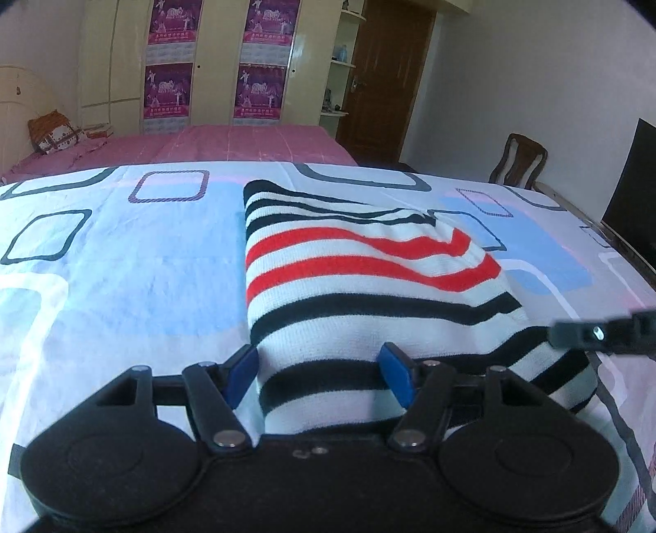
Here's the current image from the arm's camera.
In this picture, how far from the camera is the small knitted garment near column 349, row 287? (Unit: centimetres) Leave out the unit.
18.7
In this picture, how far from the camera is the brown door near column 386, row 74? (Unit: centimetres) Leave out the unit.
256.9
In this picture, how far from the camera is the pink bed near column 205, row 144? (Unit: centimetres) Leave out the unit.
129.7
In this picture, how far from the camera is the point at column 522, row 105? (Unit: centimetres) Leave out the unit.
169.0
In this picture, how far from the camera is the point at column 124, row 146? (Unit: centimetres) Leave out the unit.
134.4
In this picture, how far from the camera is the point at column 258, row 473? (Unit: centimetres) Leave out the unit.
4.9
